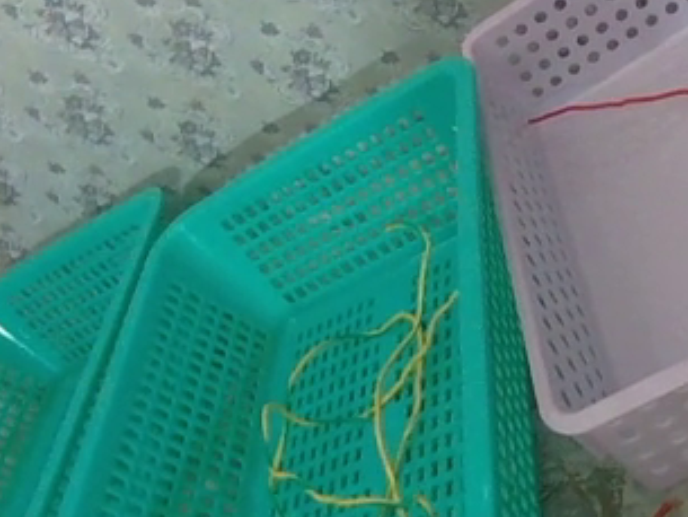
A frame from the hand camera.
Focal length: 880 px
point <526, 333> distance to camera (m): 0.367
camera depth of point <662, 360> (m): 0.412
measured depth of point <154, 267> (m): 0.604
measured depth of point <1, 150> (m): 0.752
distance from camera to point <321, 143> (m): 0.568
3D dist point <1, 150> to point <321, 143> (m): 0.317
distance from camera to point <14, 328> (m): 0.814
